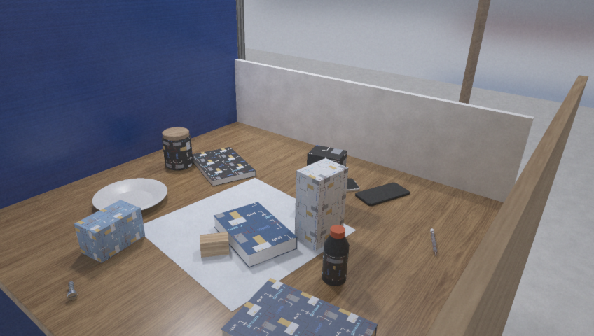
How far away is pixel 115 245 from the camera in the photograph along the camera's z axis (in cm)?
92.8

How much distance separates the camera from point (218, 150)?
4.655ft

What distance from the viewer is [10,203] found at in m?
1.107

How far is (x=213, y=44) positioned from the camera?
151.6cm

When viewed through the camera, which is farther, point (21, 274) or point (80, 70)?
point (80, 70)

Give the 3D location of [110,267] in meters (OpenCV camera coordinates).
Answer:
(-0.401, 0.215, 0.895)

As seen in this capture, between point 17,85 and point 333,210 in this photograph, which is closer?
point 333,210

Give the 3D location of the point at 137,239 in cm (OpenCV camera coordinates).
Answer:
(-37.5, 16.7, 98.1)

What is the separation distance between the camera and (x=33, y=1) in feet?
3.347

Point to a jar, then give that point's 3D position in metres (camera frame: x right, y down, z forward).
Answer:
(177, 148), at (-0.367, -0.059, 1.279)

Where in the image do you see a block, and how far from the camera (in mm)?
(213, 244), 923 mm

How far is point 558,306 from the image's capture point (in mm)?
1717

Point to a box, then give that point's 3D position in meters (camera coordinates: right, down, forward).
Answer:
[319,201], at (0.050, 0.072, 0.905)

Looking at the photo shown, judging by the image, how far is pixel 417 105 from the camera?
1.239 metres

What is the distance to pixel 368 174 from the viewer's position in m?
1.323

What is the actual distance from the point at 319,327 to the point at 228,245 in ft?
0.987

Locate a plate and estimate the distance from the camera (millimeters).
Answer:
[131, 193], 1173 millimeters

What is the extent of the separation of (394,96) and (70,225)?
3.159 feet

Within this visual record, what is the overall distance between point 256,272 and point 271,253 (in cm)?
5.9

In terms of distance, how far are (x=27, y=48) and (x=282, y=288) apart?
2.840 feet

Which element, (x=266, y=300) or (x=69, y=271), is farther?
(x=69, y=271)
